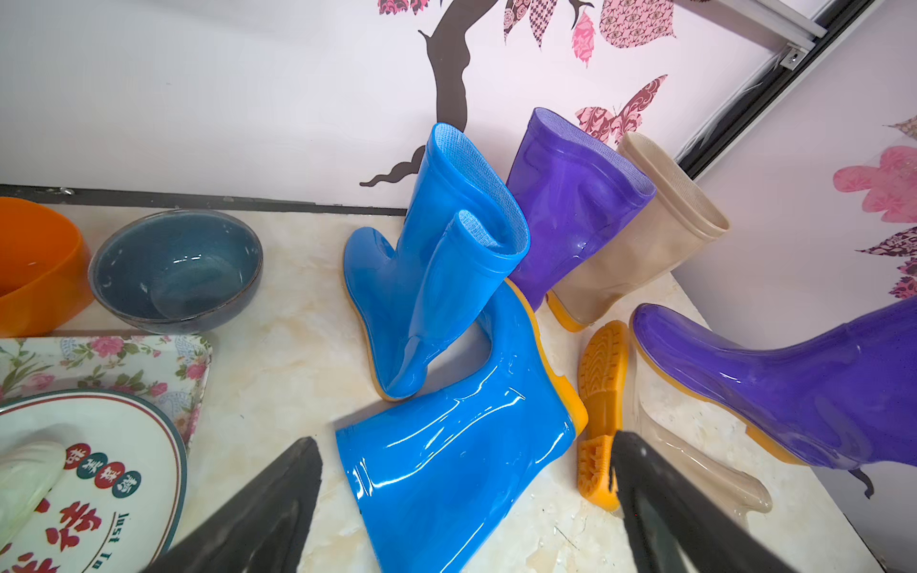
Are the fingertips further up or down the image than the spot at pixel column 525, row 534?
Up
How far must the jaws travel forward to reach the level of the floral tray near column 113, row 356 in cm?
18.7 centimeters
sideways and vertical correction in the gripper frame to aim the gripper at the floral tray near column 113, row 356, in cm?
Left: 34.6 centimeters / down: 12.4 centimeters
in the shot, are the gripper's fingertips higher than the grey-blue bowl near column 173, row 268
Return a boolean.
False
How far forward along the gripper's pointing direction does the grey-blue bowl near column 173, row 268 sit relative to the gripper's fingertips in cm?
26.7 centimeters
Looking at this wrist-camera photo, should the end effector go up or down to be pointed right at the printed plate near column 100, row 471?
Down
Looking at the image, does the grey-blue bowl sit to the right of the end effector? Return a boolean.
False
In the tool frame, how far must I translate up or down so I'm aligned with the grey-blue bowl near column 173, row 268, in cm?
Down: 7.1 centimeters
